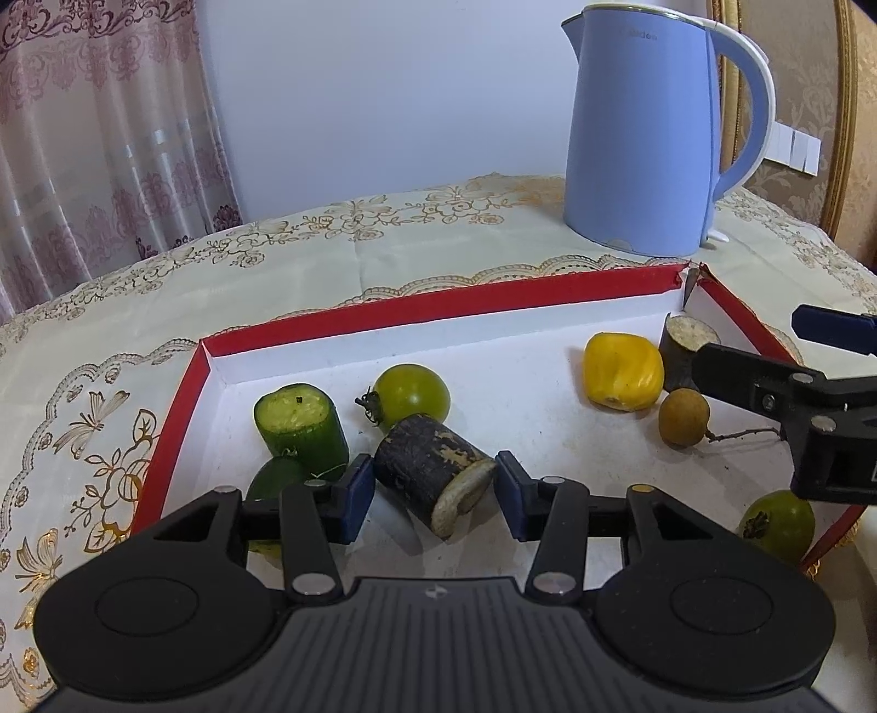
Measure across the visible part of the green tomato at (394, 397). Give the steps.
Physical size ≈ 3.8 cm
Opposite edges: (359, 404), (447, 388)
Size in pixels = sqrt((447 - 359)^2 + (404 - 388)^2) = 89 px
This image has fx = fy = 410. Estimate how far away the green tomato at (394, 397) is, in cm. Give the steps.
Distance from the camera = focal length * physical size / size in pixels = 410 * 3.8 / 89 = 17.5 cm
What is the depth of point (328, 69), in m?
0.81
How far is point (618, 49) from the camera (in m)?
0.23
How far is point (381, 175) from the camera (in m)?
0.99
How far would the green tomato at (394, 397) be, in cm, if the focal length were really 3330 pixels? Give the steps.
Distance from the camera = focal length * physical size / size in pixels = 3330 * 3.8 / 89 = 142.2 cm
